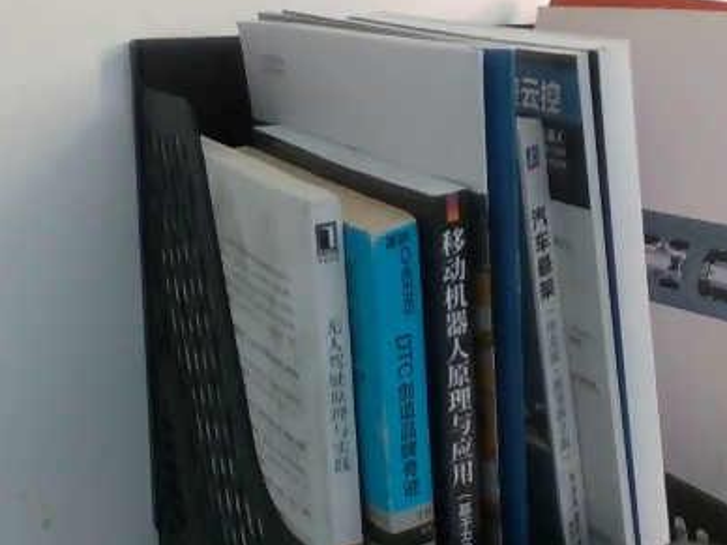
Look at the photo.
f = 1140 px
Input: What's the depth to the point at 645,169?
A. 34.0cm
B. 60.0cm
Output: B
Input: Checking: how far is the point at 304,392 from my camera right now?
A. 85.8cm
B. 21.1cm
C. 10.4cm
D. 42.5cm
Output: D
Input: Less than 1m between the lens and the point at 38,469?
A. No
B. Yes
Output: B
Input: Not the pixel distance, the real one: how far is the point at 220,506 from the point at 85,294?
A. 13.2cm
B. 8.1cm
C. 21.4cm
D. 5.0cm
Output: A
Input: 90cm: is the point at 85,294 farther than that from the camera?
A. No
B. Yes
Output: A
